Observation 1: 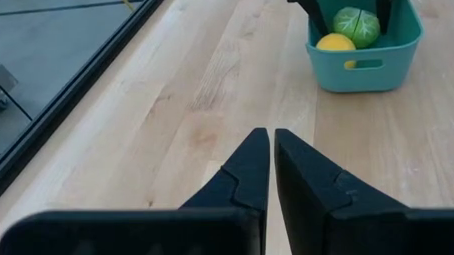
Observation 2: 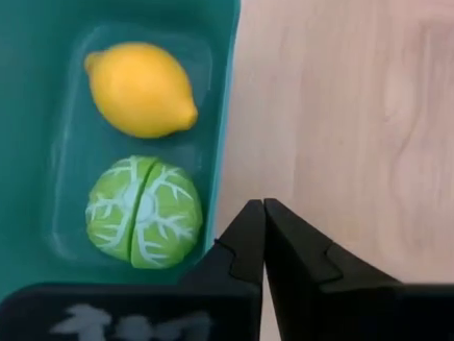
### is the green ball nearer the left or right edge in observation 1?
Right

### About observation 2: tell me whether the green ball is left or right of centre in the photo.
Left

